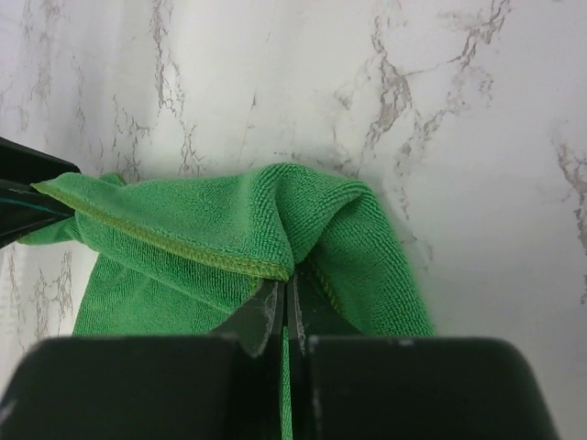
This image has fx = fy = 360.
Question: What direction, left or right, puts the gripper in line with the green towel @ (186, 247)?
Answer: Left.

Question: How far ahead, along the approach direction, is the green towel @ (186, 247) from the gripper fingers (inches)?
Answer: 0.2 in.

